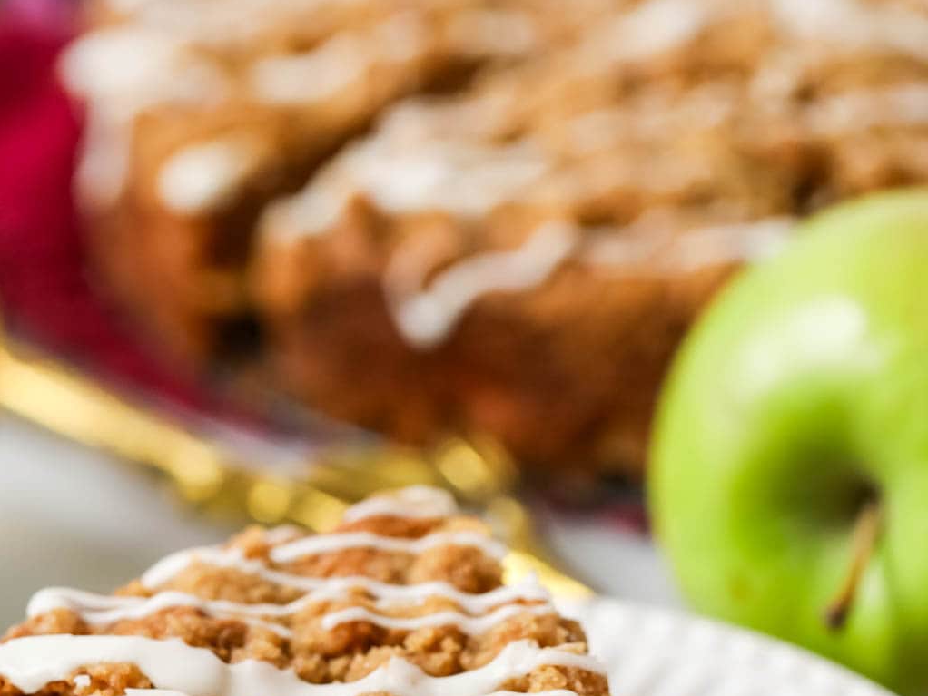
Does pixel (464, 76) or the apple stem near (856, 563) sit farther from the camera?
pixel (464, 76)
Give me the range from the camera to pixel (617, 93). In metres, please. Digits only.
0.516
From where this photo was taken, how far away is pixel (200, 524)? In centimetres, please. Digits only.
49.5
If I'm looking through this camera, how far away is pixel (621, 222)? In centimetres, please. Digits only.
48.5
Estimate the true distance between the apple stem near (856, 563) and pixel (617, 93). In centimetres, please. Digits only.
14.8
